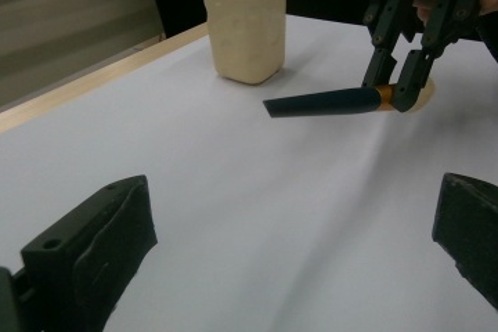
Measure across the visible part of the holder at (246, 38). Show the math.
Actual size ≈ 9.6 cm
Edges: (210, 42), (284, 42)
Size in pixels = 284 - 210 = 74 px
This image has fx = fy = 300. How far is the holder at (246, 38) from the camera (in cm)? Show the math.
Depth = focal length × actual size / size in pixels = 300 × 9.6 / 74 = 38.9 cm
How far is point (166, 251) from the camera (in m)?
0.221
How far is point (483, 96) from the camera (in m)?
0.366
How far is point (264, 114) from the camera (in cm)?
35.1
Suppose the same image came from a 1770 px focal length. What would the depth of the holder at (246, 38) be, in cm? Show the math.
Depth = focal length × actual size / size in pixels = 1770 × 9.6 / 74 = 229.6 cm
